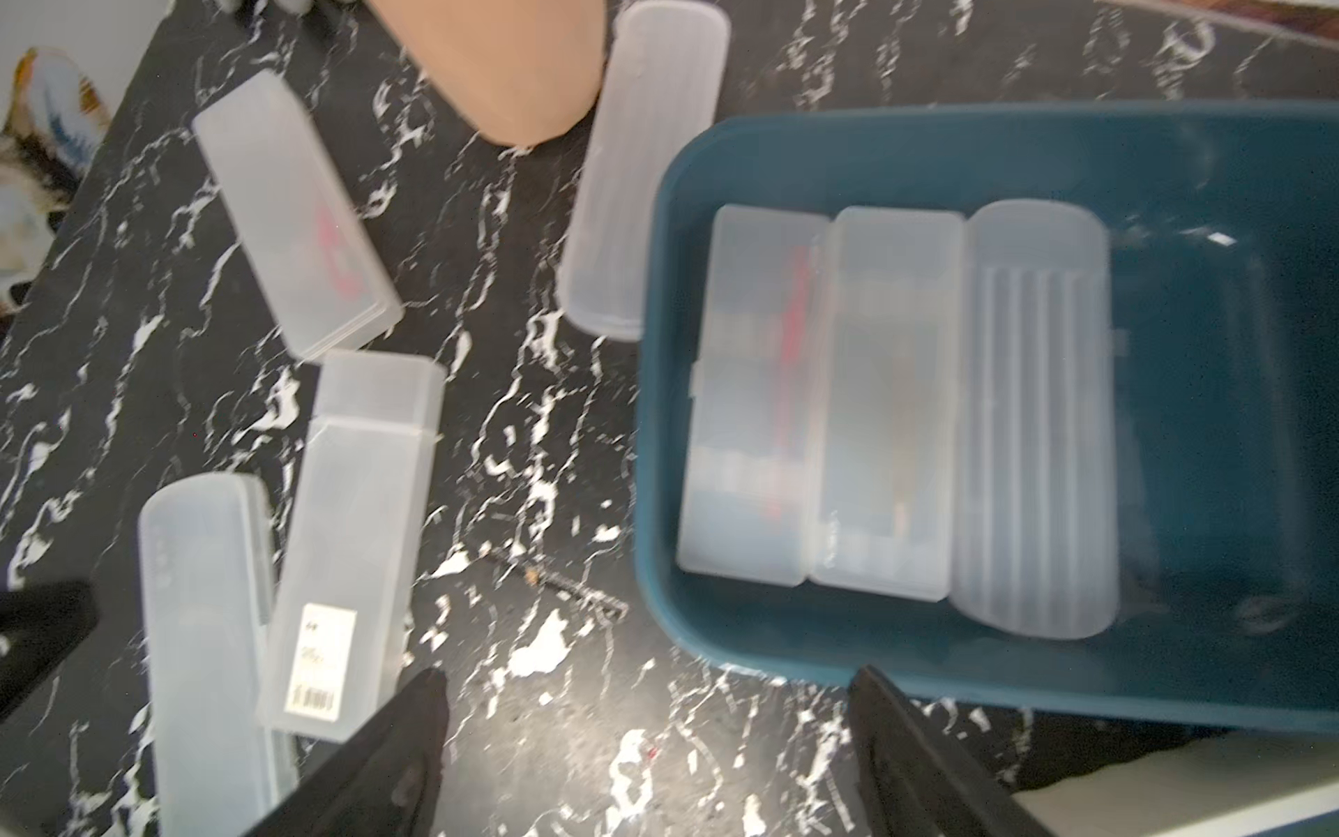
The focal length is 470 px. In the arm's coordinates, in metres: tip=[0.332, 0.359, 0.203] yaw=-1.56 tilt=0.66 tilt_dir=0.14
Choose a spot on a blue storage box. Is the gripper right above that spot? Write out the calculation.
Blue storage box: at (1015, 127)
Spot straight below the gripper: (677, 595)
Gap right in the picture ≈ 0.166 m
Gap up in the picture ≈ 0.209 m
Picture right, in the arm's axes = (cos(yaw), sin(yaw)) = (cos(-1.56), sin(-1.56)) = (0.011, -1.000)
Picture up, in the arm's axes = (-sin(yaw), cos(yaw)) = (1.000, 0.011)
Move = gap right · picture right + gap up · picture up = 0.166 · (0.011, -1.000) + 0.209 · (1.000, 0.011) = (0.211, -0.164) m
Goal = tip + move = (0.332, 0.359) + (0.211, -0.164) = (0.543, 0.195) m
Length of the move = √(0.211² + (-0.164)²) = 0.267 m
Lined up (within 0.02 m)? 0.267 ≥ 0.02, so no
